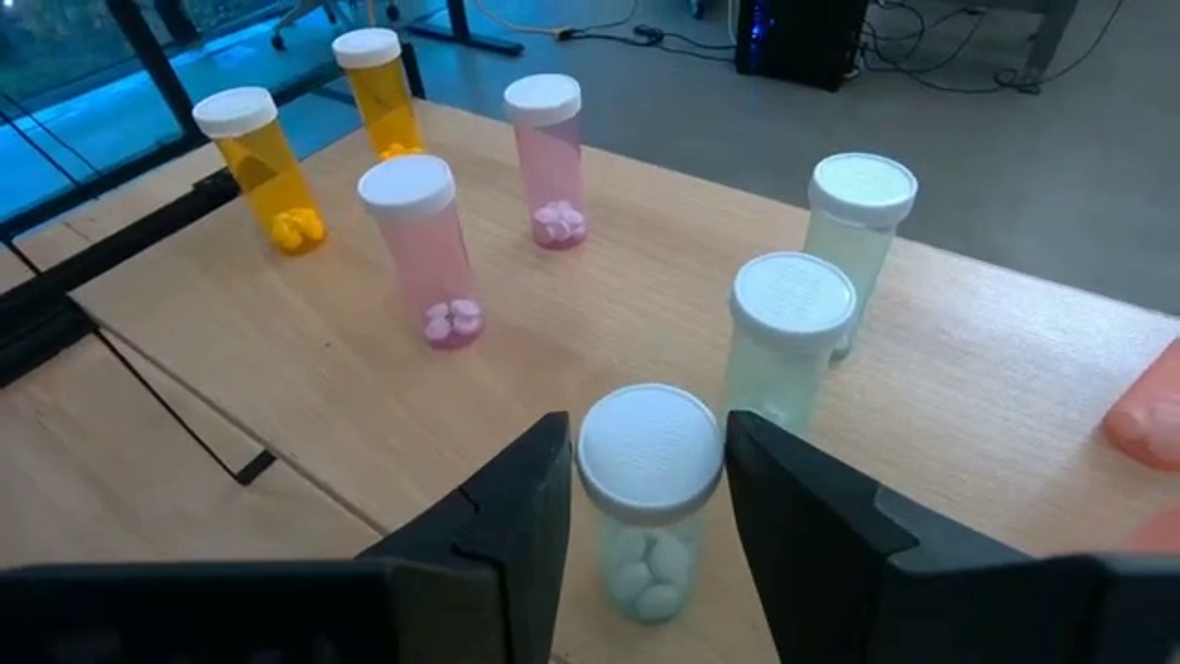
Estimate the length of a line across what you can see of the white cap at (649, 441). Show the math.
True size ≈ 2.6 cm
Edge pixels: (649, 384), (649, 524)
Size in the image = 524 - 384 = 140 px
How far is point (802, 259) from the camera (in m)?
0.14
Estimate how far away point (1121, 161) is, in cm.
198.4
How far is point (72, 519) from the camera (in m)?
0.33
